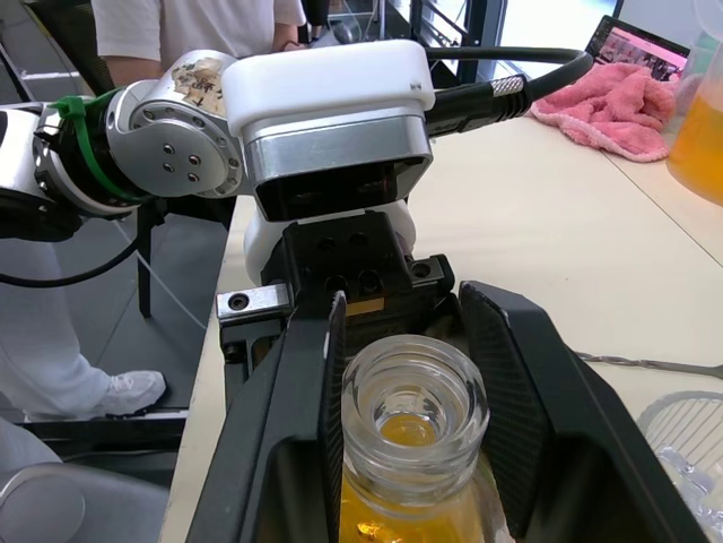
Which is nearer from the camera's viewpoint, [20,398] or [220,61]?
[220,61]

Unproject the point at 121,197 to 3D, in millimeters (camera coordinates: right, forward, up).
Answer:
(-128, 235, 38)

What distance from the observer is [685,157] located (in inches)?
16.66

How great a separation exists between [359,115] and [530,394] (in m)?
0.065

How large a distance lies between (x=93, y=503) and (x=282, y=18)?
3.143 feet

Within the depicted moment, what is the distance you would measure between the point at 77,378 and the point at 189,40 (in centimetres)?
75.1

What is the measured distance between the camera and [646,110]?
0.513m

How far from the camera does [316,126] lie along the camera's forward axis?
9.3 centimetres

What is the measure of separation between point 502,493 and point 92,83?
3.958 ft

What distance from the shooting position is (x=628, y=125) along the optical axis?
0.485 m

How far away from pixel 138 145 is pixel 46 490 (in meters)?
0.290

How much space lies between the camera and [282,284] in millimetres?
132

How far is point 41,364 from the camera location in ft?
2.838

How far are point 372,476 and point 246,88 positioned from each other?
0.082 metres

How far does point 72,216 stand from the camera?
250mm

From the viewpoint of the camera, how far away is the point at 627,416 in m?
0.061

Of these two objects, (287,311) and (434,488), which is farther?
(287,311)

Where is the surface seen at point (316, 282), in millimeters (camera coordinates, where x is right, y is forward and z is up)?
(-12, 124, -4)

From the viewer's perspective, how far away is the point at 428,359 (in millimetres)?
94

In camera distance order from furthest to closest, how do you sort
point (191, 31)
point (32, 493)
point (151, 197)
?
point (191, 31)
point (32, 493)
point (151, 197)

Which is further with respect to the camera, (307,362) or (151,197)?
(151,197)

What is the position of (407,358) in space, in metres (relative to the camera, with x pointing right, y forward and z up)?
(0.010, 0.095, -0.019)

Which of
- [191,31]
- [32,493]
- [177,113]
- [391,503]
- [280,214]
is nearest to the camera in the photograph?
[391,503]
